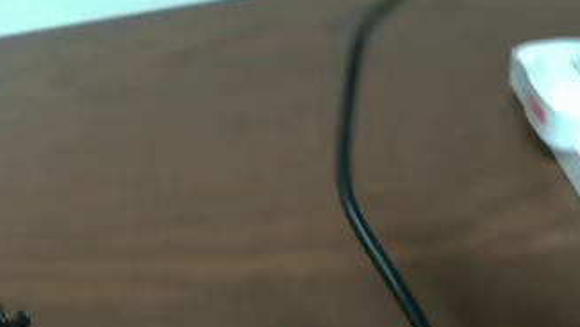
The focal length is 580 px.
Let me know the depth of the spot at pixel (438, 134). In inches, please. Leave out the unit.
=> 14.1
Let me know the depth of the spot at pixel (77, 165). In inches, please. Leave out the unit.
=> 15.6
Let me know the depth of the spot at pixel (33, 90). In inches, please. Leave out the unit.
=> 19.2
